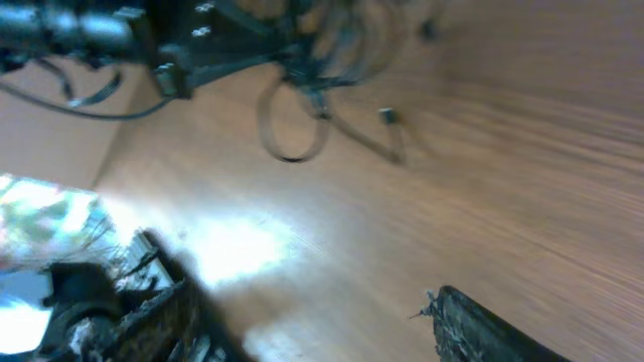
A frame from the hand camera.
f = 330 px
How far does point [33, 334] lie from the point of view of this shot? 293 millimetres.
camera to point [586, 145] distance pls 233 millimetres.
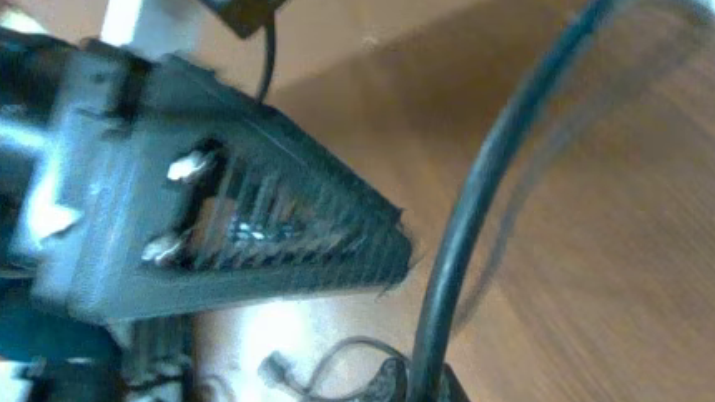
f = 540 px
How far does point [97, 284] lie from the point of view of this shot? 141 millimetres.
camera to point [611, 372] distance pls 415 millimetres.
